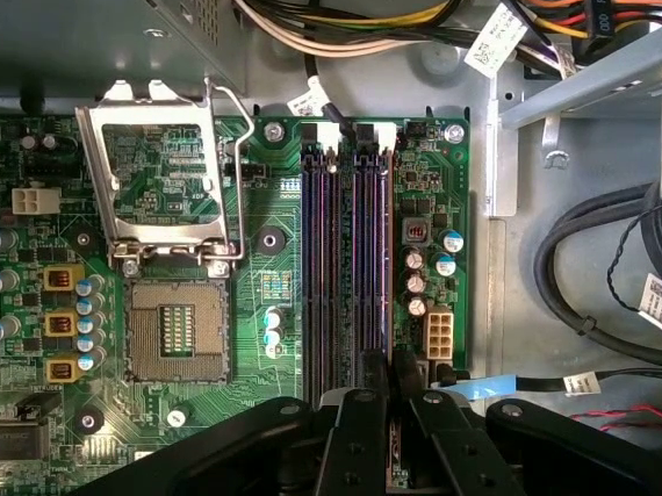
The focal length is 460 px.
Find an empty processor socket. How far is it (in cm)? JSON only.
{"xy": [177, 328], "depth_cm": 18.5}
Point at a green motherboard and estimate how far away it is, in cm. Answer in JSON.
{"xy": [275, 288], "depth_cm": 18.6}
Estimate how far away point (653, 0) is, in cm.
16.7
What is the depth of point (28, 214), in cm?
18.1
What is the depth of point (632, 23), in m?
0.169
